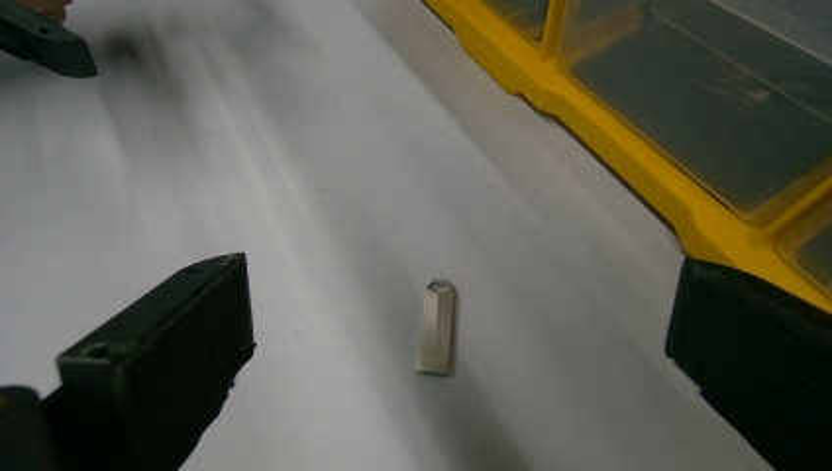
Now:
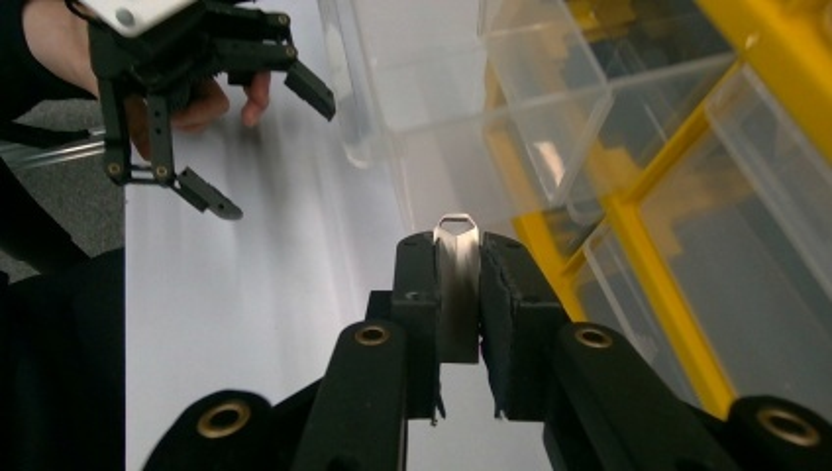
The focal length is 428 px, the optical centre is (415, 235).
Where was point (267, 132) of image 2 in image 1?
[146, 44]
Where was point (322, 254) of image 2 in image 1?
[236, 142]
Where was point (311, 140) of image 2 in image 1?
[201, 37]
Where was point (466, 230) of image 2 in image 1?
moved
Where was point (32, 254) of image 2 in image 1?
out of view
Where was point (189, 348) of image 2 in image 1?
[66, 295]
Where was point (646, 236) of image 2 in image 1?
out of view
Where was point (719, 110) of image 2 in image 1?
out of view
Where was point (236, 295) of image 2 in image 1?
[127, 216]
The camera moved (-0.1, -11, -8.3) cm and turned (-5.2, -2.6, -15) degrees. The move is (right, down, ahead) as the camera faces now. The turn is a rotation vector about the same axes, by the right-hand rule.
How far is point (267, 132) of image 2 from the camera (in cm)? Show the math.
In image 1: (146, 44)
Lens distortion: small
Corrected for the turn = (146, 44) rotated by (5.2, 2.6, 15) degrees = (223, -63)
Parallax in y = -63 - 132 = -195 px
Pixels from centre = -63 - 235 = -298 px
Depth = (focal length · move down - pixels from centre · move ahead) / parallax = (428 · (-11) - (-298) · (-8.3)) / (-195) = (-4708 - 2473.4) / (-195) = -7181.4 / (-195) = 36.8 cm
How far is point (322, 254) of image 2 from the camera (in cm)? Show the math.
In image 1: (236, 142)
Lens distortion: small
Corrected for the turn = (236, 142) rotated by (5.2, 2.6, 15) degrees = (289, 61)
Parallax in y = 61 - 254 = -193 px
Pixels from centre = 61 - 235 = -174 px
Depth = (focal length · move down - pixels from centre · move ahead) / parallax = (428 · (-11) - (-174) · (-8.3)) / (-193) = (-4708 - 1444.2) / (-193) = -6152.2 / (-193) = 31.9 cm
